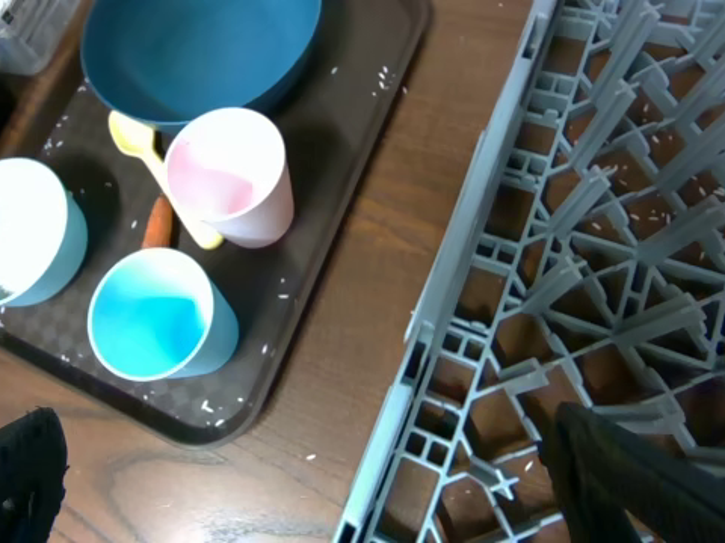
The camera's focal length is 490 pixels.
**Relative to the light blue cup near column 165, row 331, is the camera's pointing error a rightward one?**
Yes

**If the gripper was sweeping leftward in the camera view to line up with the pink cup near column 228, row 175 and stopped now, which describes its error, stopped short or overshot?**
Stopped short

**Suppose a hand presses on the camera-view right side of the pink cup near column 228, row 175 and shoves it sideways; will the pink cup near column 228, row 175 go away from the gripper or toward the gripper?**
Away from the gripper

